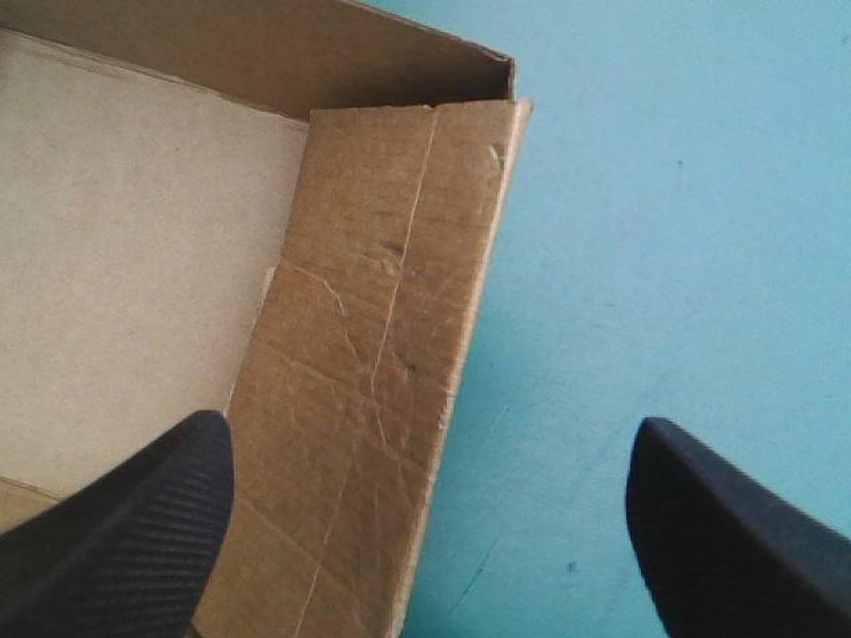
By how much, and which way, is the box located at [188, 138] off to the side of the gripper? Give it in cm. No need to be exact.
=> Approximately 10cm to the left.
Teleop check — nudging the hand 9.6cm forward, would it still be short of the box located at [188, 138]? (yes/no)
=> Yes.
